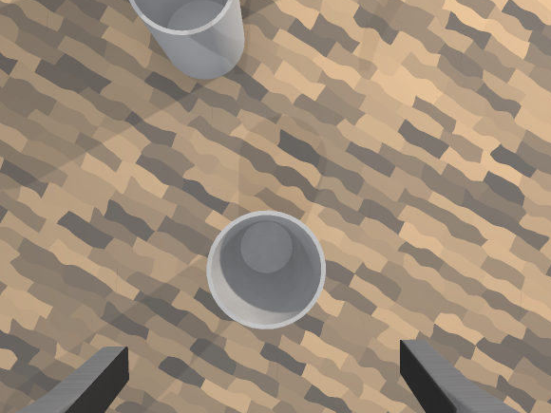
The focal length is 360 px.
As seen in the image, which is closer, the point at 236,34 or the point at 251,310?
the point at 251,310

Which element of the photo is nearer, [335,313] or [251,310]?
[251,310]

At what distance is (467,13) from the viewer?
33.8cm

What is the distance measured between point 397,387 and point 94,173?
352mm

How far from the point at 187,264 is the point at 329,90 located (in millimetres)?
211

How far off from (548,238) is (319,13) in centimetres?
31.0

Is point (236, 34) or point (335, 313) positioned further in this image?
point (335, 313)

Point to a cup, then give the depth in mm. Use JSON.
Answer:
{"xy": [266, 270], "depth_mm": 337}

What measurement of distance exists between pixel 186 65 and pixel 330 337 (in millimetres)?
278

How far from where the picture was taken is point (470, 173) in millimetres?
343

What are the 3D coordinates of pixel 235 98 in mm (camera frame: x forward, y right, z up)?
(335, -38, 101)

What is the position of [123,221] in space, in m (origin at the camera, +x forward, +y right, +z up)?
(0.336, -0.142, -0.014)

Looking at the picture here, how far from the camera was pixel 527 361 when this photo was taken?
0.350 metres

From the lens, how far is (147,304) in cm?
33.9

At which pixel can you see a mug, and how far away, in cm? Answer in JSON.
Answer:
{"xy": [189, 11], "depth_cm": 32.7}

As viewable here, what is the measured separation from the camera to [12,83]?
330mm

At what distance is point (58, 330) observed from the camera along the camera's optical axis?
1.108ft

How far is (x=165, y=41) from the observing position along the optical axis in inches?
10.17

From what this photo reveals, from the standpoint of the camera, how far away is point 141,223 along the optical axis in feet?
1.104
